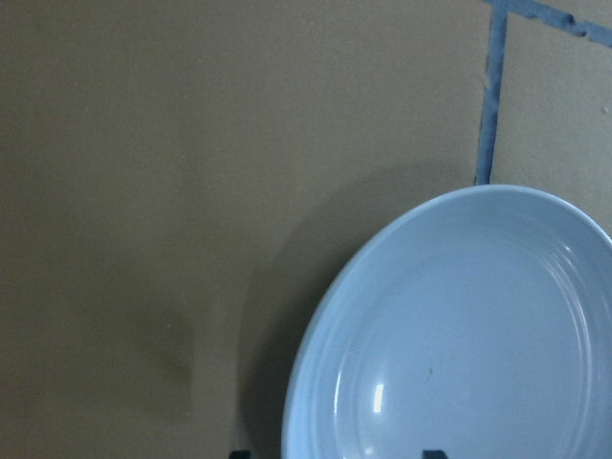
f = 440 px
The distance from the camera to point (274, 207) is 0.187 m.
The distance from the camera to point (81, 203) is 0.163 m.
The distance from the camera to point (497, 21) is 0.224 m.
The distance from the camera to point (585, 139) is 0.246 m.
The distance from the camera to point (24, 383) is 0.157 m.
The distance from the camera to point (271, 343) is 0.187 m.
